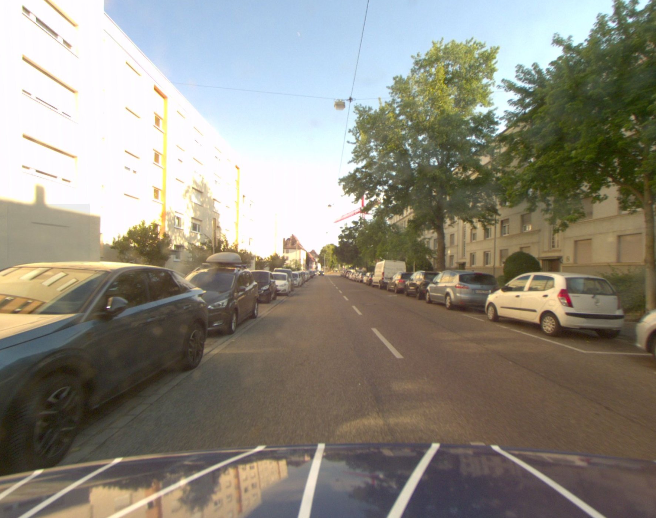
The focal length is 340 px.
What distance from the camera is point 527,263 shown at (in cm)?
2189

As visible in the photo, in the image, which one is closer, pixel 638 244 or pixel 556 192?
pixel 556 192

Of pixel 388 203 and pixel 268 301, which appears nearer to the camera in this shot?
pixel 268 301

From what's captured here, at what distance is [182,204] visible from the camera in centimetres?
2892

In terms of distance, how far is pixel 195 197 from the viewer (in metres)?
31.7

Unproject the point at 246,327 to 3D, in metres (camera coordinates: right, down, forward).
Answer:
(-2.42, 2.06, 9.90)

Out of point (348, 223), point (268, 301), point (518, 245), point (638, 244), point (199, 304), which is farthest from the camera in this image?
point (348, 223)

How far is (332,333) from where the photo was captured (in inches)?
352

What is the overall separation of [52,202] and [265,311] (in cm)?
931

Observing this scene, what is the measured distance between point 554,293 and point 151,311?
8.44 meters

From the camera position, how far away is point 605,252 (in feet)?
73.2

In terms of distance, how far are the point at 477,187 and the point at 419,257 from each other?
454 inches

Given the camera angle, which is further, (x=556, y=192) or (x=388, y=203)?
(x=388, y=203)

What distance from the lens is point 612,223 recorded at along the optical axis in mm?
21950

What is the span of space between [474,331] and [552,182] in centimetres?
696

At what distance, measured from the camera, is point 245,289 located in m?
9.87

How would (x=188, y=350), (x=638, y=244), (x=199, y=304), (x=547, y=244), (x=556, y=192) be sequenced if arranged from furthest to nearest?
(x=547, y=244), (x=638, y=244), (x=556, y=192), (x=199, y=304), (x=188, y=350)

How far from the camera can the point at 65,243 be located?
14265mm

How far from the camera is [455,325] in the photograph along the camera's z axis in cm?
976

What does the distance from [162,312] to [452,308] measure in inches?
440

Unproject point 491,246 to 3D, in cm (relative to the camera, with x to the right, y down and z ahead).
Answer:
(1780, -122, 3741)

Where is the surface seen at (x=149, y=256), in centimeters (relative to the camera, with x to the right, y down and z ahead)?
(-1109, -10, 2079)

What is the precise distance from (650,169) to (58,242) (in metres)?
20.4
